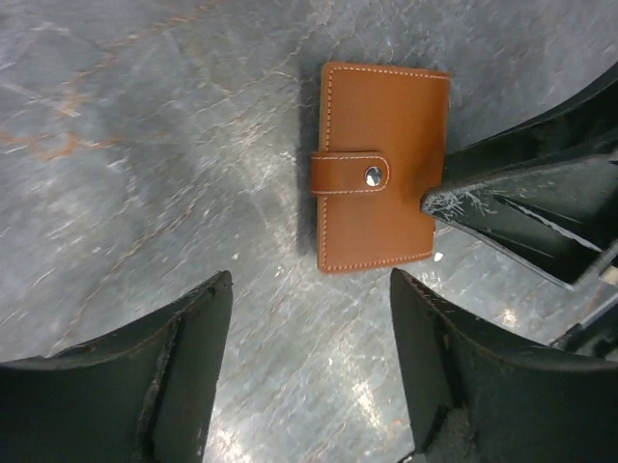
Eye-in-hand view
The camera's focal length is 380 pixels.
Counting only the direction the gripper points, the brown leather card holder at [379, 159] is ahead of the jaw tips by 2.7 inches.
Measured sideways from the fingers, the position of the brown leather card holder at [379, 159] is 1.3 inches to the right.
